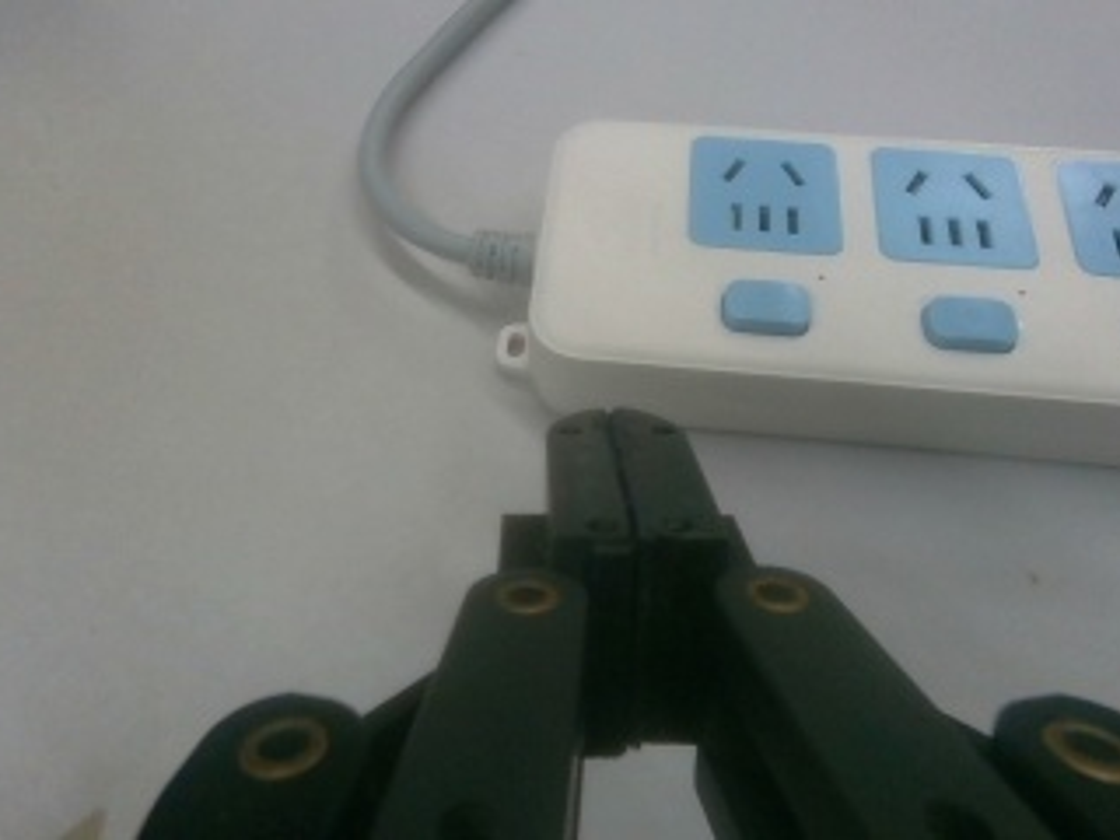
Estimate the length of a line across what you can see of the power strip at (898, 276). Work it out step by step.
True size ≈ 7.2 cm
Opposite edges: (886, 442), (909, 142)
Size in pixels = √((909 - 886)² + (442 - 142)²) = 301 px
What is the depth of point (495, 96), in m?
0.23
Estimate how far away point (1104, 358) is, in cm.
15.3
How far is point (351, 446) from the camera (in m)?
0.18
